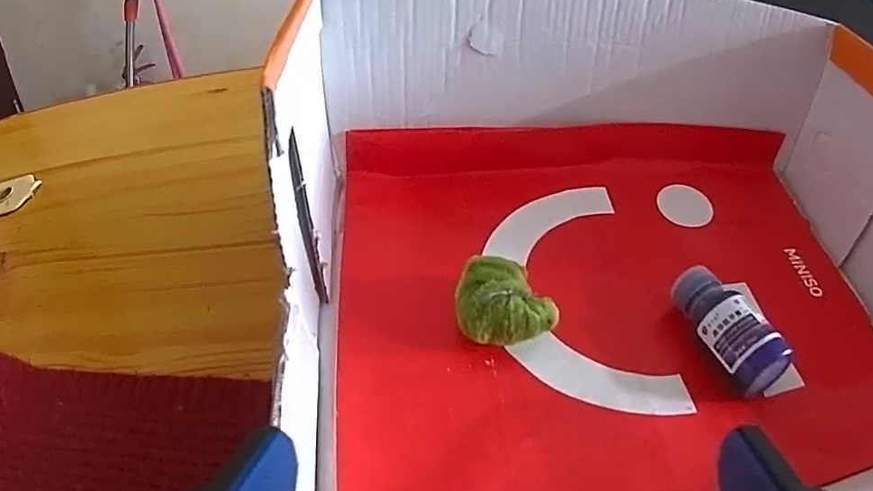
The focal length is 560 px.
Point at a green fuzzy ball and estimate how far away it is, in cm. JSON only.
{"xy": [503, 303], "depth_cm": 20.4}
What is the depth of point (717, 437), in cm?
19.4
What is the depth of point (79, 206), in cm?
26.1
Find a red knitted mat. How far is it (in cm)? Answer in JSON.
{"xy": [52, 465], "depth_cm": 15.7}
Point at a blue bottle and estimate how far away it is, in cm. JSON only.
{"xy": [733, 330], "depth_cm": 20.4}
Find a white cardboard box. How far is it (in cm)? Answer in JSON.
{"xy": [579, 48], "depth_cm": 25.7}
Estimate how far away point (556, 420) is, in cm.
19.5
